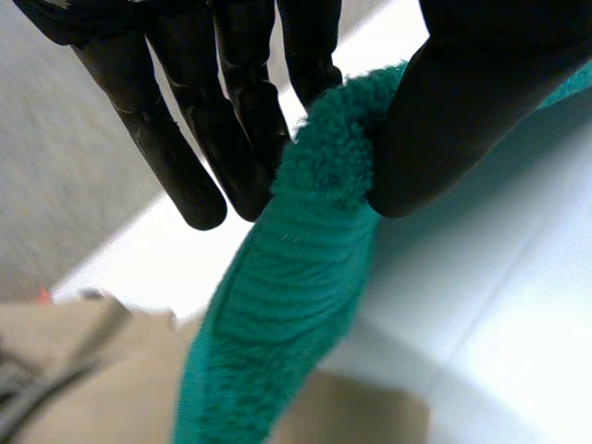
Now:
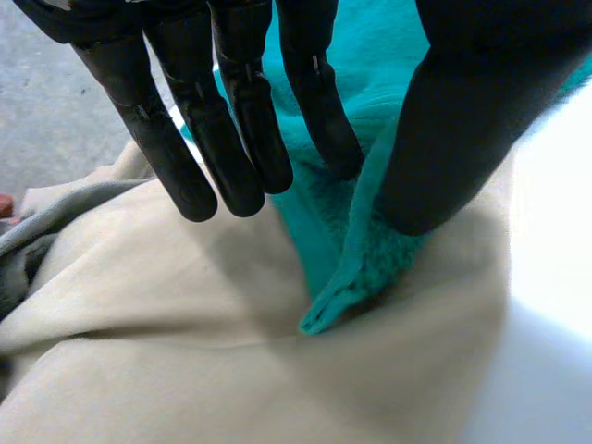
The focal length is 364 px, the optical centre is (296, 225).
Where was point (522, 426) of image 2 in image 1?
out of view
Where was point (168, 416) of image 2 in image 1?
out of view
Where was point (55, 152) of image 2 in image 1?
[28, 246]
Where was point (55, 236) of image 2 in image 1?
[23, 431]
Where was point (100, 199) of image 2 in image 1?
[72, 383]
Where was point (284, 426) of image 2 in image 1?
out of view
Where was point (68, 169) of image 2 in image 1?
[40, 263]
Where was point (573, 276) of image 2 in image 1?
out of view
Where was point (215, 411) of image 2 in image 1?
out of view
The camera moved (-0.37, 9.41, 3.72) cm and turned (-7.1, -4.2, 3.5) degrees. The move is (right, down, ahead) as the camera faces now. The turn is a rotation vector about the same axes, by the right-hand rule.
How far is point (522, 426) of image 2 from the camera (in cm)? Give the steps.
Same point in image 1: out of view, so can't triangulate
Depth ≈ 10.3 cm
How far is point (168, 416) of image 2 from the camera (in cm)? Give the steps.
Same point in image 1: out of view, so can't triangulate
Depth ≈ 11.0 cm
